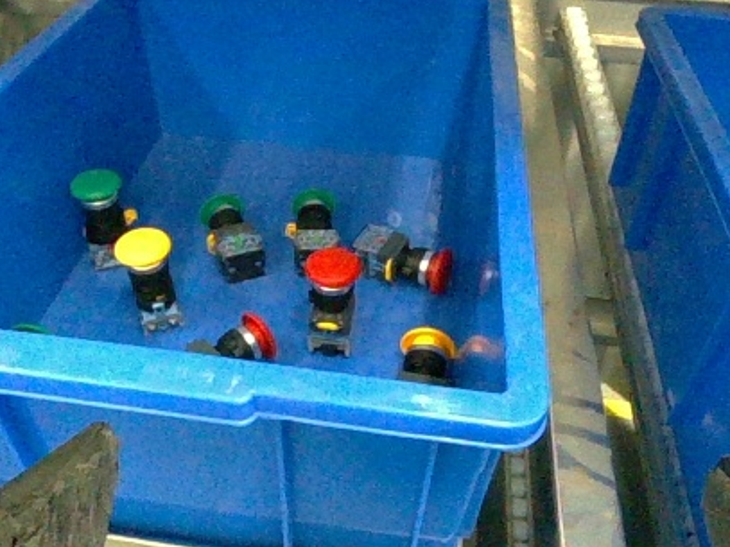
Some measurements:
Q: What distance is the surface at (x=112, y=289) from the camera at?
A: Roughly 57.2 cm.
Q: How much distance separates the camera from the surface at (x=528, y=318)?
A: Roughly 33.0 cm.
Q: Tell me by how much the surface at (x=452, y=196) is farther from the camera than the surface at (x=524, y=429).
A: Roughly 34.5 cm.
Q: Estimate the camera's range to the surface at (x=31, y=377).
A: Roughly 28.1 cm.
